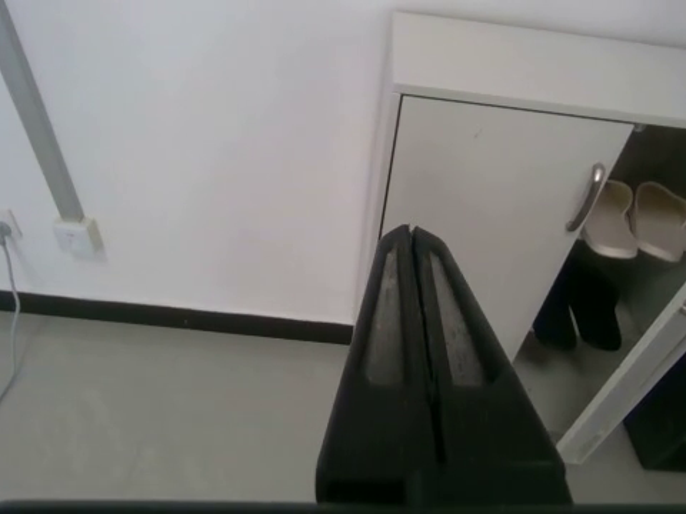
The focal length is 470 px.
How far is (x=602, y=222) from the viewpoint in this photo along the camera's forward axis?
63.6cm

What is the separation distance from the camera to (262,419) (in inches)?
39.27

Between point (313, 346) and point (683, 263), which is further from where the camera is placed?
point (313, 346)

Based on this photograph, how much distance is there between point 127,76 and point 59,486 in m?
0.750

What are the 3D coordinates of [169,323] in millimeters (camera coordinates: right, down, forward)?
(-409, 158, 1132)

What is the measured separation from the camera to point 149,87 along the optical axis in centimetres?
76.3

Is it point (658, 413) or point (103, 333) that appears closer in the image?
point (658, 413)

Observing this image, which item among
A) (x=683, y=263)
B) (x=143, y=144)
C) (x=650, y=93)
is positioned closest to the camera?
(x=650, y=93)

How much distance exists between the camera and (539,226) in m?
0.549

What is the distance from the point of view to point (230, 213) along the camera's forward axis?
913 mm

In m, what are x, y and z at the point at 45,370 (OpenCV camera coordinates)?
(-0.648, 0.248, 1.054)

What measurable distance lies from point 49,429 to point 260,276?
1.696 feet

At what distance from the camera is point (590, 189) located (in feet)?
1.646

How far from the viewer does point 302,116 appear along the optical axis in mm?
771

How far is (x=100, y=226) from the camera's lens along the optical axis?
960 millimetres

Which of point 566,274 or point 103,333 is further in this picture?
point 103,333

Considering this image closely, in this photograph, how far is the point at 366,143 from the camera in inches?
31.15

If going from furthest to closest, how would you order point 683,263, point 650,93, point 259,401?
point 259,401 → point 683,263 → point 650,93

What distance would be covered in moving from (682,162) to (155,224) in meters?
0.948

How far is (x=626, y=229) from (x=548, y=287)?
144mm

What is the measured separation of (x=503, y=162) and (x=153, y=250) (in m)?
0.758

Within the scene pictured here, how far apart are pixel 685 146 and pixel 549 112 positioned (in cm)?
43.7

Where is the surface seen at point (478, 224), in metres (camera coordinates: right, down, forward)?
(0.160, -0.038, 0.548)
